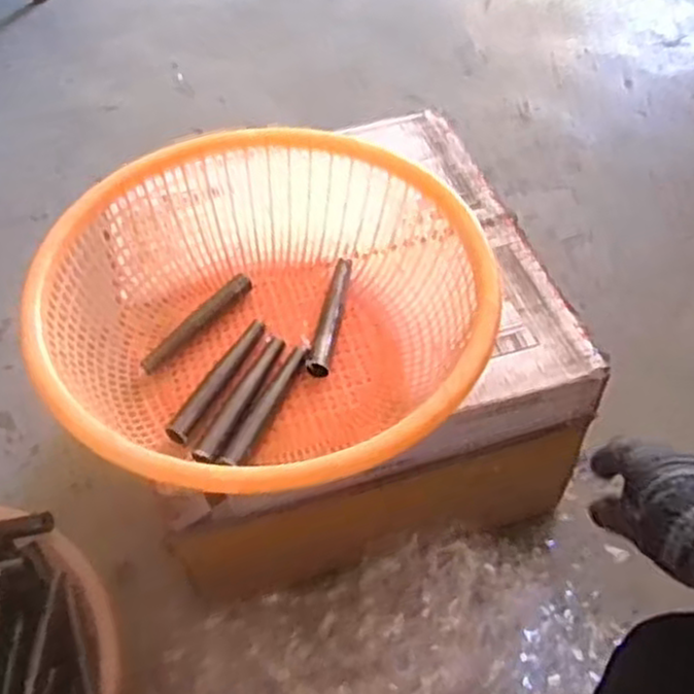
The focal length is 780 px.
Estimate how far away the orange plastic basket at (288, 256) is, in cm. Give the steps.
Endpoints: (22, 310), (501, 310)
True size ≈ 45.3 cm
Size in the image = 501 - 22 = 479 px
Distance from the camera = focal length · true size / size in the image = 780 · 45.3 / 479 = 73.8 cm
